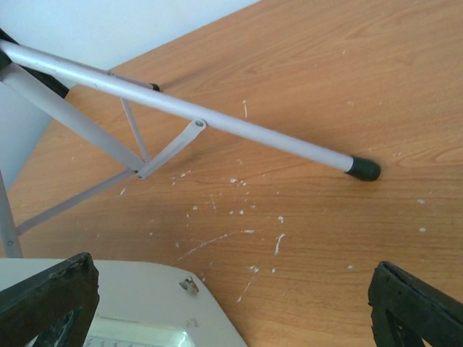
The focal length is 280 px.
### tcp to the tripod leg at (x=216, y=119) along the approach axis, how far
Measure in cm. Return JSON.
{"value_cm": 14.3}

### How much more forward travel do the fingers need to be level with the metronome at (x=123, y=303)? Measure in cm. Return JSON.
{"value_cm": 4.7}

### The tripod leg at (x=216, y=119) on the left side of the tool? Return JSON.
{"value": true}

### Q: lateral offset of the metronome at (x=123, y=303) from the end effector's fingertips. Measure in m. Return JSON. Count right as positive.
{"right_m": -0.070}

